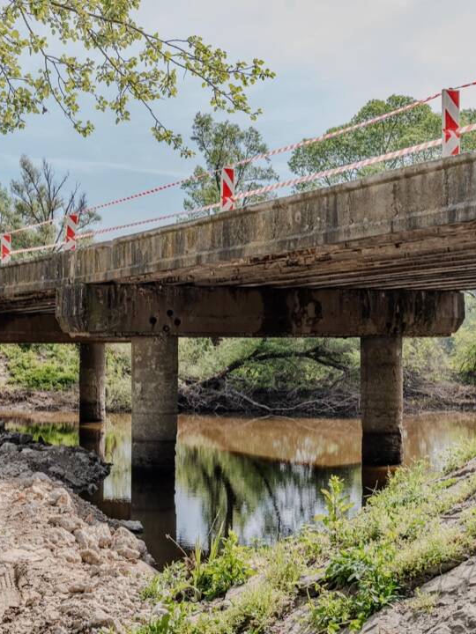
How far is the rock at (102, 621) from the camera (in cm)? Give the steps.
Endpoints: (88, 624), (118, 624)
Physical span ≈ 22.9 cm
Span in pixels = 118 - 88 = 30 px
Focal length ≈ 730 px
Distance = focal length · physical span / span in pixels = 730 · 22.9 / 30 = 557.2 cm
